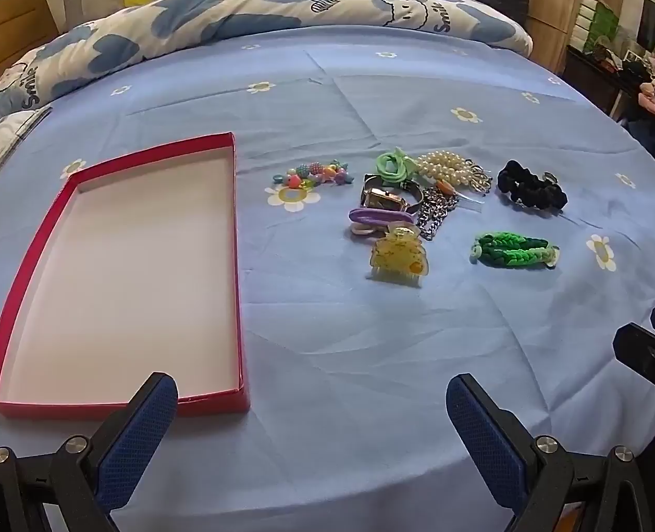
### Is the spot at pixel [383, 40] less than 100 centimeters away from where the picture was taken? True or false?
true

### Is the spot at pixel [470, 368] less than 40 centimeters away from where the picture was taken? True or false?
true

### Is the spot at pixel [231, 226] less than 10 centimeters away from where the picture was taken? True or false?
false

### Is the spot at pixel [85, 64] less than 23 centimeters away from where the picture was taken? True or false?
false

